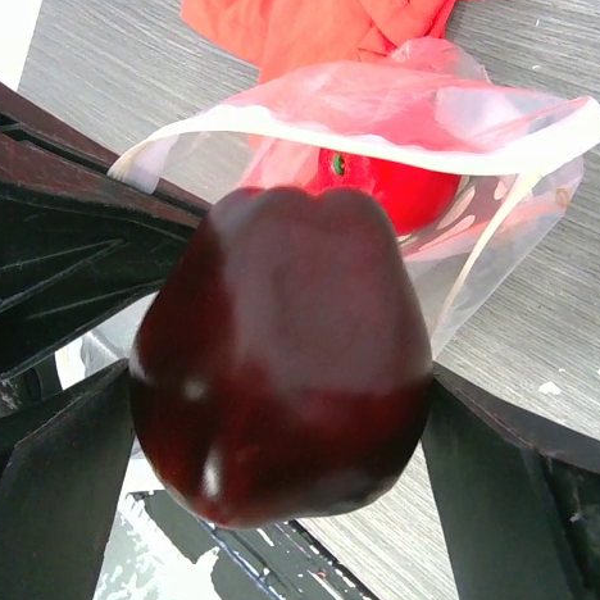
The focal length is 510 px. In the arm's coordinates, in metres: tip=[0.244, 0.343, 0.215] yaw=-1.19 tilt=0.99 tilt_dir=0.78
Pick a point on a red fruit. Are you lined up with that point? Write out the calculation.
Red fruit: pixel (282, 362)
Where the gripper would land if lowered vertically: (275, 371)
Offset right in the image ≈ 0.026 m
Offset up in the image ≈ 0.007 m
Image right, in the arm's axes = (cos(yaw), sin(yaw)) = (cos(-1.19), sin(-1.19)) = (0.372, -0.928)
Image up, in the arm's axes = (-sin(yaw), cos(yaw)) = (0.928, 0.372)
Move = offset right * image right + offset up * image up = 0.026 * (0.372, -0.928) + 0.007 * (0.928, 0.372) = (0.016, -0.022) m
Goal = tip + move = (0.244, 0.343) + (0.016, -0.022) = (0.260, 0.321) m
Length of the move = sqrt(0.016^2 + (-0.022)^2) = 0.027 m
Lined up (within 0.02 m)? 0.027 >= 0.02, so no
